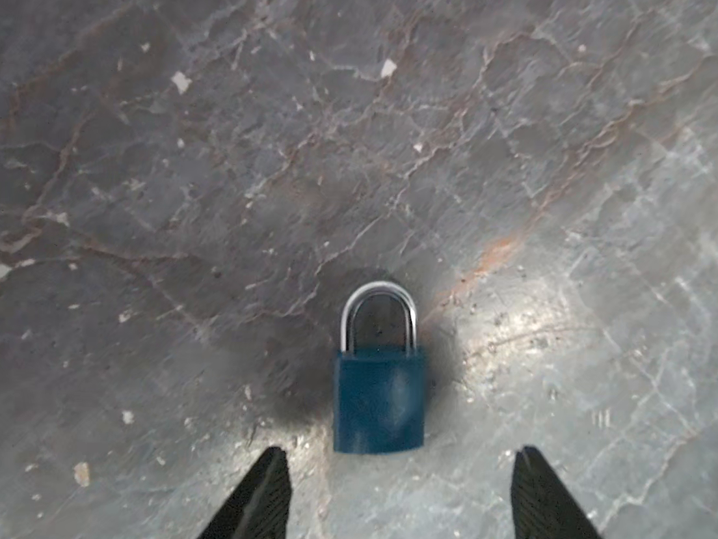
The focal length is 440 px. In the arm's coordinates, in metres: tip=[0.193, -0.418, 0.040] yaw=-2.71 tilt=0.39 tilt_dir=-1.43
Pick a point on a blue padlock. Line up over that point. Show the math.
Blue padlock: at (378, 389)
Spot straight below the gripper: (384, 428)
Gap right in the image ≈ -0.001 m
Gap up in the image ≈ 0.009 m
Image right, in the arm's axes = (cos(yaw), sin(yaw)) = (cos(-2.71), sin(-2.71)) = (-0.908, -0.418)
Image up, in the arm's axes = (-sin(yaw), cos(yaw)) = (0.418, -0.908)
Move = gap right × image right + gap up × image up = -0.001 × (-0.908, -0.418) + 0.009 × (0.418, -0.908) = (0.005, -0.008) m
New position = tip + move = (0.193, -0.418) + (0.005, -0.008) = (0.198, -0.426) m
Length of the move = √(0.005² + (-0.008)²) = 0.009 m
Lined up before moving (within 0.02 m)? 0.009 < 0.02, so yes
